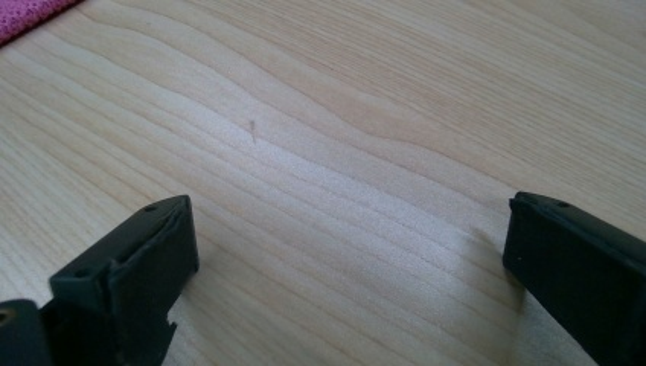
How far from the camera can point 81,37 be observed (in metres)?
0.141

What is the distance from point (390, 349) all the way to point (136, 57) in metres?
0.144

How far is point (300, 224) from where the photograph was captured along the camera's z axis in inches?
4.06

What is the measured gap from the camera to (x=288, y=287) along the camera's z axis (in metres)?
0.095

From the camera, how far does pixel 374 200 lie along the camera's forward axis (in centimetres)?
10.7

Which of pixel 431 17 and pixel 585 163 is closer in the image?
pixel 585 163

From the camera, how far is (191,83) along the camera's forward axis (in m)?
0.130

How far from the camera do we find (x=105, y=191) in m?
0.108

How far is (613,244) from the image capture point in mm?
61

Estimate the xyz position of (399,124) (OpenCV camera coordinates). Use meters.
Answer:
(0.028, -0.022, 0.120)

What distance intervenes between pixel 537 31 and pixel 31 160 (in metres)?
0.204

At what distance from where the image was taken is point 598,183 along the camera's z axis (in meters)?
0.109

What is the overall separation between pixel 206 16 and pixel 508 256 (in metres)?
0.152

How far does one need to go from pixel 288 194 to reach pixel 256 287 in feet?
0.100

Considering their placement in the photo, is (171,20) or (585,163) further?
(171,20)

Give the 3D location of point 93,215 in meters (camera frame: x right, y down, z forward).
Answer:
(-0.073, 0.010, 0.105)

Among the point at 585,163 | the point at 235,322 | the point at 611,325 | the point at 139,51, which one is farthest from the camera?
the point at 139,51
